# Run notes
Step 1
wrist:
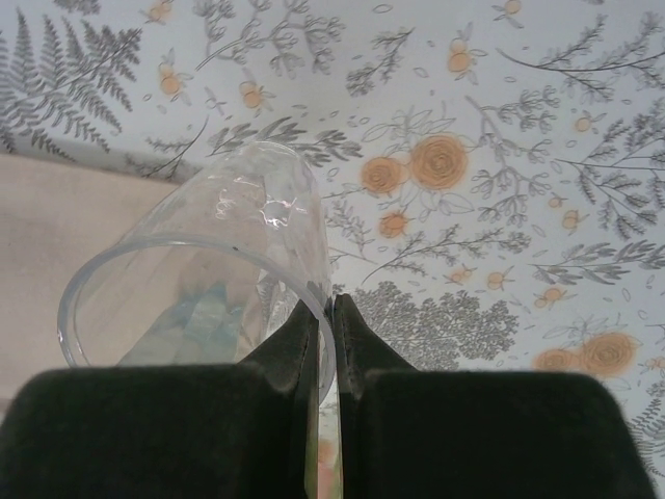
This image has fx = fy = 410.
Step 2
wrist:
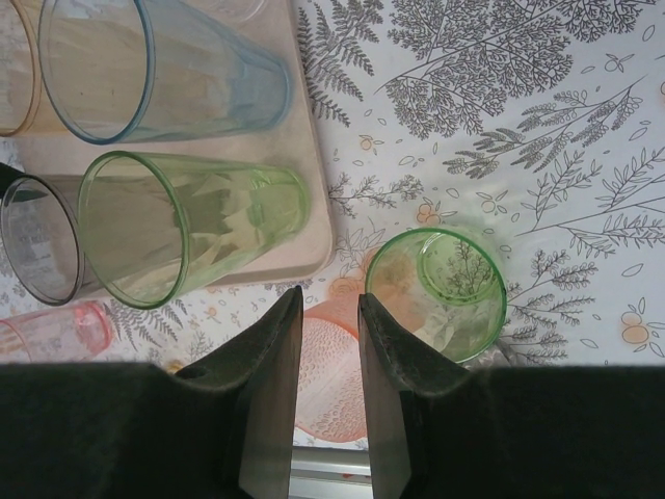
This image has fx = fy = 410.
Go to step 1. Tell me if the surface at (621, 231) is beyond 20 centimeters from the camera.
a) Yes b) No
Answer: a
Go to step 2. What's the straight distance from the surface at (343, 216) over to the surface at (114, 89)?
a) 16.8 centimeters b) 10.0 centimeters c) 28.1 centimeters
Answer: a
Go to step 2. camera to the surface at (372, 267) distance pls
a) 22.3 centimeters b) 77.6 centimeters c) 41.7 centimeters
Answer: a
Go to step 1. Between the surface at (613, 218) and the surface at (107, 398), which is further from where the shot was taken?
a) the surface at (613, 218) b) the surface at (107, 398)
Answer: a
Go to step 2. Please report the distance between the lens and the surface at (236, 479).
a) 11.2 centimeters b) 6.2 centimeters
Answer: b
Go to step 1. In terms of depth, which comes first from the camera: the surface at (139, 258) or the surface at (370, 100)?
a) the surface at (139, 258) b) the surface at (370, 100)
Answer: a
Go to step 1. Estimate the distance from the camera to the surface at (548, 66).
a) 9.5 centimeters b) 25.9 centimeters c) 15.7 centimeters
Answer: b
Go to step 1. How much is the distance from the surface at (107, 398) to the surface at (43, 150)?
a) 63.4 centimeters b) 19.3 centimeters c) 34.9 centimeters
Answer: c
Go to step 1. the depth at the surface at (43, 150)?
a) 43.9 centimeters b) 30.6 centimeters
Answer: b
